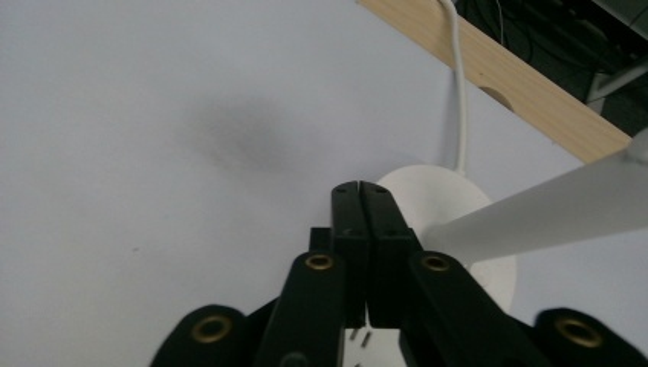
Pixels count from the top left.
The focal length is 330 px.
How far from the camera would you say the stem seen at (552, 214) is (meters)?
0.111 meters
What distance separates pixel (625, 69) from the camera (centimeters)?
125.7 centimeters
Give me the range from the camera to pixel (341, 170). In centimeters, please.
21.5 centimeters
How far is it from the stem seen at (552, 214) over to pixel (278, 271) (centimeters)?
13.1 centimeters
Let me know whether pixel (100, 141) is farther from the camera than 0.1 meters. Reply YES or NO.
YES
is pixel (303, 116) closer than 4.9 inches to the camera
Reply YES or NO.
NO
